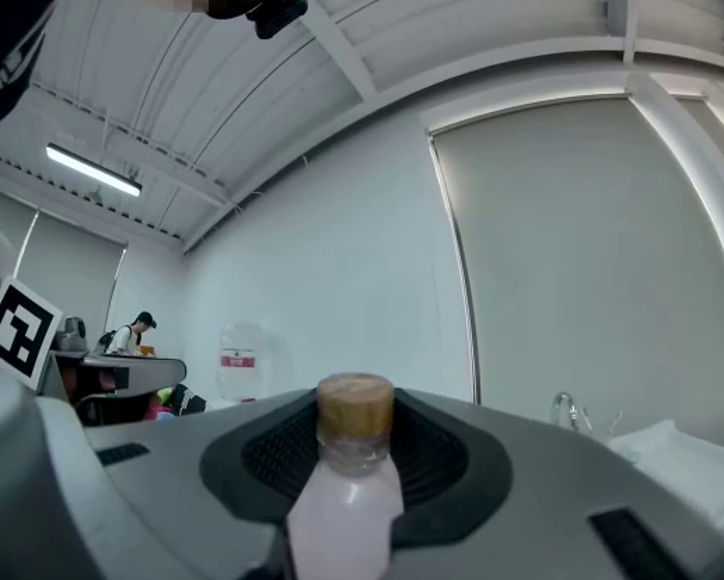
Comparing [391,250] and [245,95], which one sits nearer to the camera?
[391,250]

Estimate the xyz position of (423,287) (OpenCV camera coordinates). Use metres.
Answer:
(0.254, -0.007, 0.855)

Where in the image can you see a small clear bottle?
[340,509]

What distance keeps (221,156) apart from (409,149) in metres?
1.808

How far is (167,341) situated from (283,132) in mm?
3478

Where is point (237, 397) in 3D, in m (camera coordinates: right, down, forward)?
(-0.728, 0.642, 1.071)

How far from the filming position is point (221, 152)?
1567 millimetres

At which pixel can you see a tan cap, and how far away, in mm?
(353, 404), 88 mm

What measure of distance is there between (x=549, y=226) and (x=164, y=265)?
4.611 meters

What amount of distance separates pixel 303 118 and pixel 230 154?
0.847 metres

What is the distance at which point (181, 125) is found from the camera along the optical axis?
3.890ft

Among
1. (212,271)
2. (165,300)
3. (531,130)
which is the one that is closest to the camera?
(531,130)

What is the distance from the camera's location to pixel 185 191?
198.1cm

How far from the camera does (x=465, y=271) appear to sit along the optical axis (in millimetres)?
925

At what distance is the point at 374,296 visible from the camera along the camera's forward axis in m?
0.963

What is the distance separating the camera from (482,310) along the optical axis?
847 mm

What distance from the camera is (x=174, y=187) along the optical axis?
1882 millimetres

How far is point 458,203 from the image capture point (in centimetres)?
101.7

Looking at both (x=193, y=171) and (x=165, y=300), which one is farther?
(x=165, y=300)
